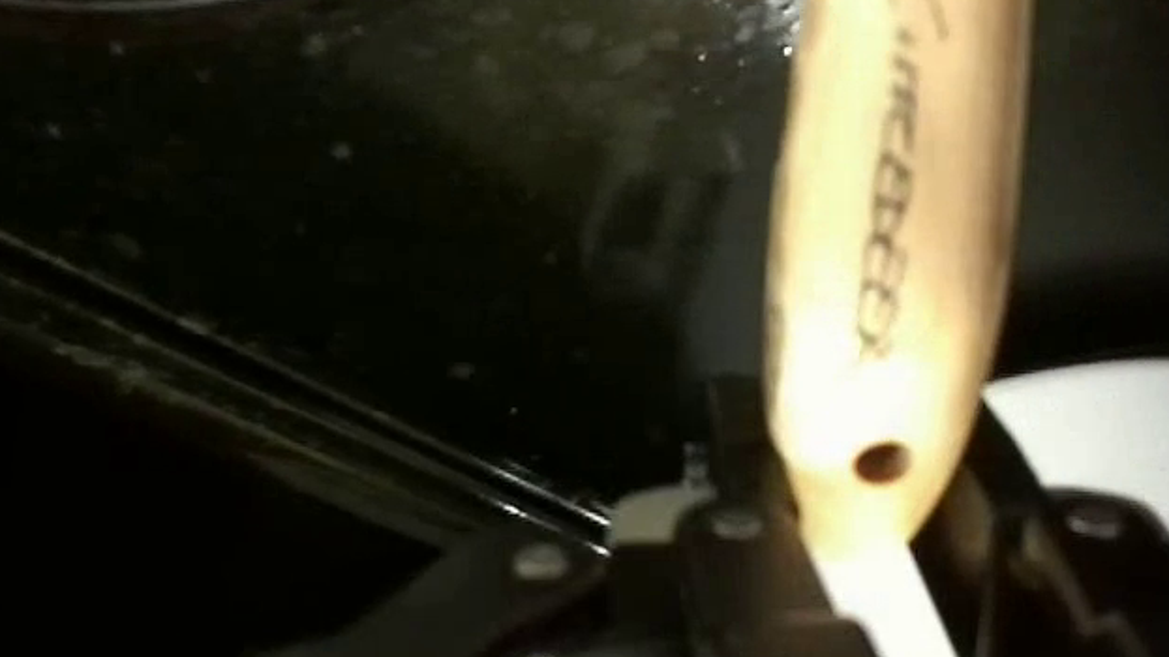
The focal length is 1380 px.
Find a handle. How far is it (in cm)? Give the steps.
Position in the image: (901, 151)
Endpoints: (793, 100), (1020, 121)
Span in the image = sqrt((1020 - 793)**2 + (121 - 100)**2) = 228 px
Physical span ~ 2.3 cm
Distance = focal length * physical span / span in the image = 1380 * 2.3 / 228 = 13.9 cm
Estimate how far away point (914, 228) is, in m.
0.139
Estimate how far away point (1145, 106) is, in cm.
33.4
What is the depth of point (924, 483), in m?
0.147
